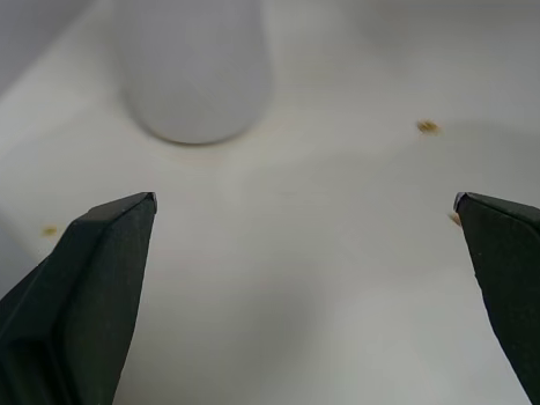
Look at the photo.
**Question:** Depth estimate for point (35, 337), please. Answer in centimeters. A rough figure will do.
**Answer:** Approximately 6 cm

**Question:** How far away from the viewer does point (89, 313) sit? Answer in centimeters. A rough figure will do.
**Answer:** Approximately 7 cm

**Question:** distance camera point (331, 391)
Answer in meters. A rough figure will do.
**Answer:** Approximately 0.18 m

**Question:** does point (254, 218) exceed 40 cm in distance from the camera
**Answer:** No

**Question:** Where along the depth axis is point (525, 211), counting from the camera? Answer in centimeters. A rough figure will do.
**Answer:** Approximately 9 cm

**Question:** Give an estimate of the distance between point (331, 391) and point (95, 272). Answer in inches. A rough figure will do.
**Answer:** Approximately 5 in

